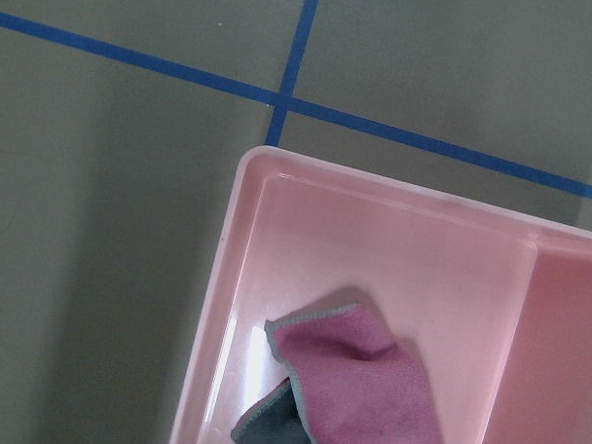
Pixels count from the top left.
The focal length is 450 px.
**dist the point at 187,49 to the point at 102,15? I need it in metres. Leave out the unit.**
0.066

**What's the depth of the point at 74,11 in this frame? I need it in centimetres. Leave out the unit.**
32.9

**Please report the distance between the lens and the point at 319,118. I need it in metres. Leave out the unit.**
0.340

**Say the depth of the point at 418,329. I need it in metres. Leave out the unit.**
0.351

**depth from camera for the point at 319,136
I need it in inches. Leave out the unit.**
13.4

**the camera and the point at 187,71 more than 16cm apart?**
yep

